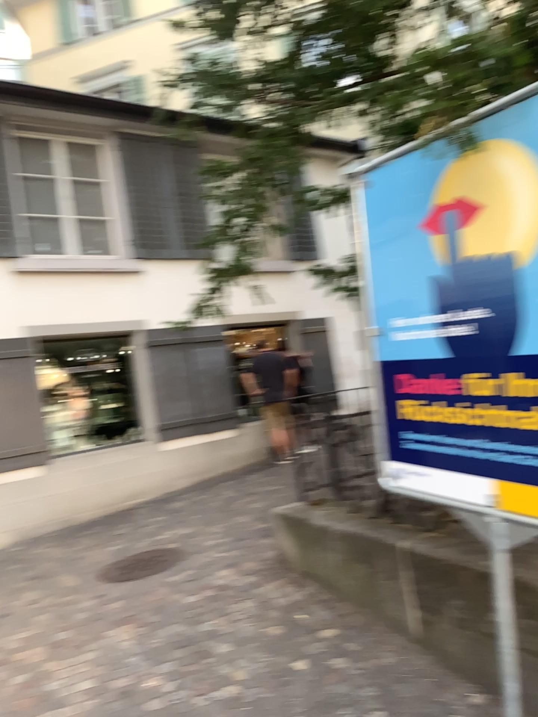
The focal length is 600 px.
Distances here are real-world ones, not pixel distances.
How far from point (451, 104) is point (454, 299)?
61cm

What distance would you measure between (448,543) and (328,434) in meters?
1.33

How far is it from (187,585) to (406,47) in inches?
147

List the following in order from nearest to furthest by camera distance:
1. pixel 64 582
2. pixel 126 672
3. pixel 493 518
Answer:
pixel 493 518
pixel 126 672
pixel 64 582

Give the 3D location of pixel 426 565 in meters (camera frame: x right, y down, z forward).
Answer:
(0.78, 1.05, 3.01)

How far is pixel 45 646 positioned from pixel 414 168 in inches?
135

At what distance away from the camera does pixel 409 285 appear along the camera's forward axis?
2.16m

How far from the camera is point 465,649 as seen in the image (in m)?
2.84

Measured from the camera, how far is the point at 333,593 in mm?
3812

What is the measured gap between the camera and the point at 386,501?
12.4ft

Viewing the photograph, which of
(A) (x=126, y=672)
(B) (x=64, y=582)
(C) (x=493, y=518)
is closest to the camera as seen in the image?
(C) (x=493, y=518)

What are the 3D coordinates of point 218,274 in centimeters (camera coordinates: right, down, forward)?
(-29, -46, 334)

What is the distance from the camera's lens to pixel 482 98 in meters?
1.71

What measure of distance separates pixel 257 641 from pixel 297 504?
141 cm

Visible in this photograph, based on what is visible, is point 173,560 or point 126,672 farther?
point 173,560

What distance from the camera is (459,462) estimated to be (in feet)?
6.68

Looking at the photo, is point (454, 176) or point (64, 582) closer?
point (454, 176)

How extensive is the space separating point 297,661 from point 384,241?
2218 mm

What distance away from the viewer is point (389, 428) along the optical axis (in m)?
2.33

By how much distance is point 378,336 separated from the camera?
2.32 meters

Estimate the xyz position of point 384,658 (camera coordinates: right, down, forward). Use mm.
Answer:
(576, 1526, 3031)

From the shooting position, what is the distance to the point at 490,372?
1.88 m
